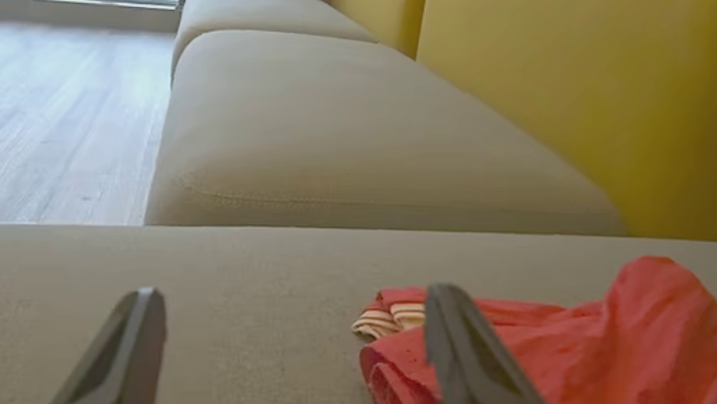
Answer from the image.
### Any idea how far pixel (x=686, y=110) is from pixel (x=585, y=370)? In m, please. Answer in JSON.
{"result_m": 0.599}

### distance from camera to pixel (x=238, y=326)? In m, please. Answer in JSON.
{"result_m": 0.389}

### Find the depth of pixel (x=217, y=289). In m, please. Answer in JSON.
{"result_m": 0.429}

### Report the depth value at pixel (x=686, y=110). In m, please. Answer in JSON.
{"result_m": 0.822}

